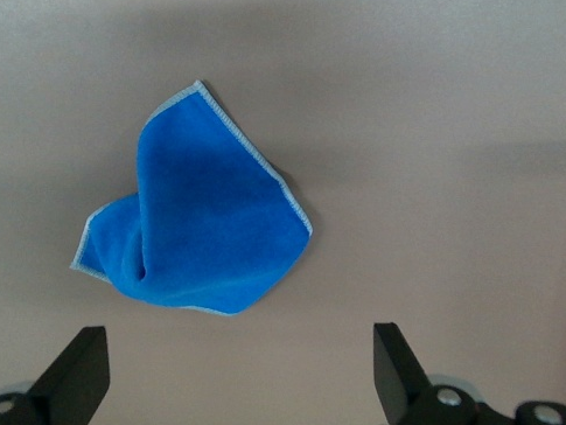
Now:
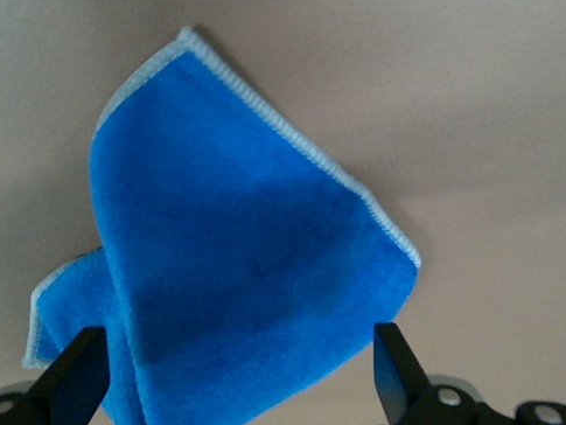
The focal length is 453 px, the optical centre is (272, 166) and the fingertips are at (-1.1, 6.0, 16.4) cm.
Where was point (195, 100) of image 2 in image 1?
[198, 117]
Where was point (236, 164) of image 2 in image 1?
[214, 154]
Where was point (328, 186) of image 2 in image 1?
[261, 173]
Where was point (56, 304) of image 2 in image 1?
[101, 223]
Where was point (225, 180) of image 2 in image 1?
[206, 161]
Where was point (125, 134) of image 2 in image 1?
[159, 129]
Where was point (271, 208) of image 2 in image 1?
[227, 179]
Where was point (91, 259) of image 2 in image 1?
[127, 199]
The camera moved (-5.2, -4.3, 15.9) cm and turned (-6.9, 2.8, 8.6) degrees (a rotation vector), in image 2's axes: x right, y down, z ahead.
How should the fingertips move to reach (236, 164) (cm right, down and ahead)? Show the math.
Same point in image 1: (214, 154)
Lens distortion: small
With the camera's turn undone = (214, 154) rotated by (6.9, -2.8, -8.6) degrees = (185, 110)
Disparity in y = 110 - 164 = -54 px
Pixels from centre = 110 - 166 = -56 px
Depth = (focal length * move down - pixels from centre * move ahead) / disparity = (453 * (-4.3) - (-56) * 15.9) / (-54) = (-1947.9 - (-890.4)) / (-54) = -1057.5 / (-54) = 19.6 cm
Right of the camera = (x - centre x) * depth / focal length = (236 - 272) * 19.6 / 453 = -1.6 cm
Down from the camera = (y - centre y) * depth / focal length = (164 - 166) * 19.6 / 453 = -0.1 cm
From the fingertips = (right, down, depth) - fingertips = (-1.6, -0.1, 19.6) - (-1.1, 6.0, 16.4) = (-0.5, -6.1, 3.2) cm
Would closing now pinch that exact spot? no
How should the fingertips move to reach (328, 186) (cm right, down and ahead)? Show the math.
Same point in image 1: (261, 173)
Lens distortion: small
With the camera's turn undone = (261, 173) rotated by (6.9, -2.8, -8.6) degrees = (236, 122)
Disparity in x = 236 - 328 = -92 px
Pixels from centre = 236 - 272 = -36 px
Depth = (focal length * move right - pixels from centre * move ahead) / disparity = (453 * (-5.2) - (-36) * 15.9) / (-92) = (-2355.6 - (-572.4)) / (-92) = -1783.2 / (-92) = 19.4 cm
Right of the camera = (x - centre x) * depth / focal length = (328 - 272) * 19.4 / 453 = 2.4 cm
Down from the camera = (y - centre y) * depth / focal length = (186 - 166) * 19.4 / 453 = 0.9 cm
From the fingertips = (right, down, depth) - fingertips = (2.4, 0.9, 19.4) - (-1.1, 6.0, 16.4) = (3.5, -5.1, 3.0) cm
Would closing now pinch that exact spot? no
